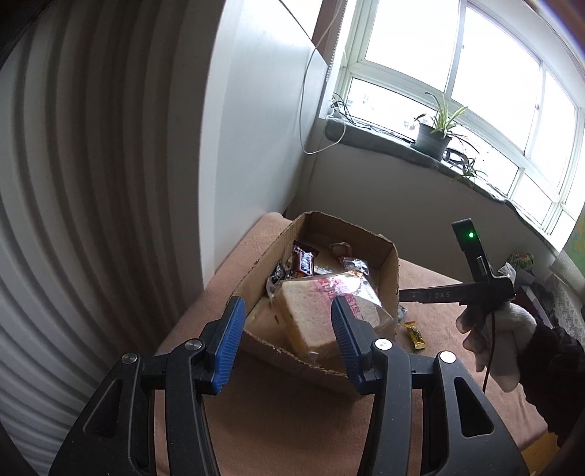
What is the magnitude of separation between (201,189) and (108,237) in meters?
0.167

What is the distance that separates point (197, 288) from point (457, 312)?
0.460m

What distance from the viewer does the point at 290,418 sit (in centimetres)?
17.0

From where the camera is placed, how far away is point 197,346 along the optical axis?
75 millimetres

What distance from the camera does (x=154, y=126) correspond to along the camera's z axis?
0.168 m

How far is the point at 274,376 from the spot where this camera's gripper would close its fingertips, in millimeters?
129

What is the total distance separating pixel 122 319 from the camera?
286mm

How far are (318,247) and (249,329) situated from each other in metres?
0.206

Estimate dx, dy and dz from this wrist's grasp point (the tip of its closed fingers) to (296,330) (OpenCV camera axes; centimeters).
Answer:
(0.8, 4.6, 6.7)

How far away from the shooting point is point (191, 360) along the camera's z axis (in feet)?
0.222

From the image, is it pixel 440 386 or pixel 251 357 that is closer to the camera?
pixel 440 386

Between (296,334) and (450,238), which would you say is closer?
(296,334)

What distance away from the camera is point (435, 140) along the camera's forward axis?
2.137 feet

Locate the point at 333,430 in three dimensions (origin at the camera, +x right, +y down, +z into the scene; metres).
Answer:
(0.045, 0.186, 0.163)

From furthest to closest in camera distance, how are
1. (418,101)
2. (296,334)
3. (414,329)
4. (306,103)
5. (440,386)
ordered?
1. (418,101)
2. (306,103)
3. (414,329)
4. (296,334)
5. (440,386)

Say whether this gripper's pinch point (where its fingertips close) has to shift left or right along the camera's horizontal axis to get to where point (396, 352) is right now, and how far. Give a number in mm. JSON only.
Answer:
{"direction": "right", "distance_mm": 40}

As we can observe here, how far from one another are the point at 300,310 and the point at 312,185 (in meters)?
0.696

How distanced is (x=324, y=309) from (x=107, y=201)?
28.9 centimetres

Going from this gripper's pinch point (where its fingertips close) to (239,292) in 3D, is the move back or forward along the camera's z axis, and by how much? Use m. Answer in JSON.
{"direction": "forward", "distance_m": 0.092}

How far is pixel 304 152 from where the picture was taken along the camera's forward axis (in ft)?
2.360

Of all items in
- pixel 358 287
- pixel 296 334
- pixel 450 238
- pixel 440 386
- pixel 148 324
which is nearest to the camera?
pixel 440 386

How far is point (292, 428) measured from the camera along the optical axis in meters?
0.162

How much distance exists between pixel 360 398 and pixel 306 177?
764 mm

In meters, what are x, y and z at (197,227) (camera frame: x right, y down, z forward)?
(-0.094, -0.016, 0.221)

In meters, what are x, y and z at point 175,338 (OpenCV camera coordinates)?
(-0.130, 0.109, 0.219)

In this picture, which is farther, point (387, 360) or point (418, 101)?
point (418, 101)

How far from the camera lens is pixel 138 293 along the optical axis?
31.8cm
